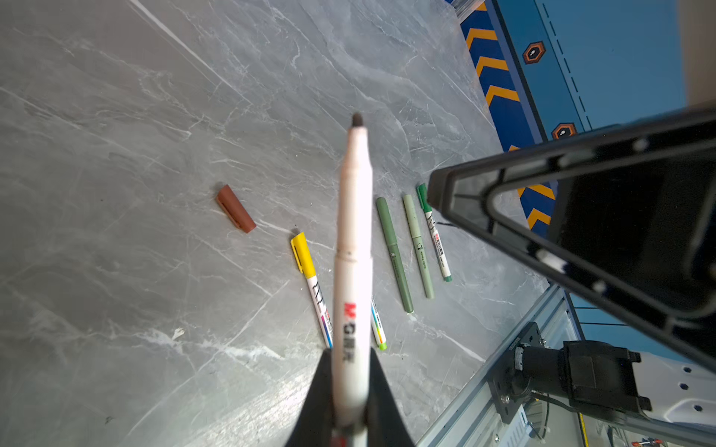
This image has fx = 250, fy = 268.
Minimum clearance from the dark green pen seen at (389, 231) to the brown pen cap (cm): 16 centimeters
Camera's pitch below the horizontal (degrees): 50 degrees
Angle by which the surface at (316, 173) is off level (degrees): 0 degrees
